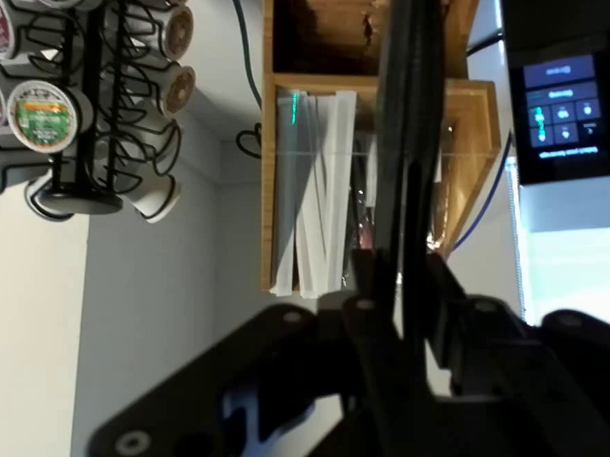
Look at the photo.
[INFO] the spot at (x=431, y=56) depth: 13 centimetres.
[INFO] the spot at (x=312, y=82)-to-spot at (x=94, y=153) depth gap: 6 centimetres.
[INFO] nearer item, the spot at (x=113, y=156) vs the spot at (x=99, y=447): The spot at (x=99, y=447).
